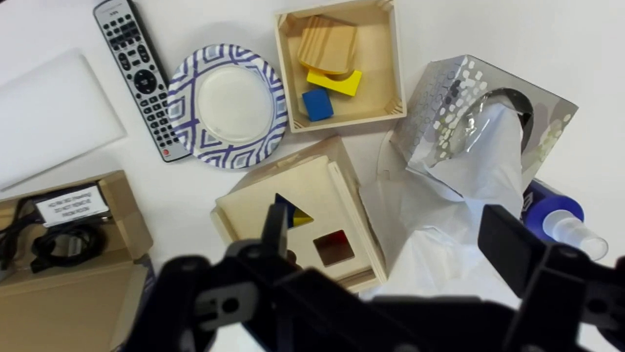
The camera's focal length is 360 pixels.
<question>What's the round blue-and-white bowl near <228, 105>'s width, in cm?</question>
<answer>14.5 cm.</answer>
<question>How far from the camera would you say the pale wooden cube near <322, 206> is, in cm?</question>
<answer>35.5 cm.</answer>
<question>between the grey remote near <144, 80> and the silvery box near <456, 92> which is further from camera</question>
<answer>The grey remote.</answer>
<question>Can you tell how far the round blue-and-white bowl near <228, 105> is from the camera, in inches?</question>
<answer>18.3 in.</answer>
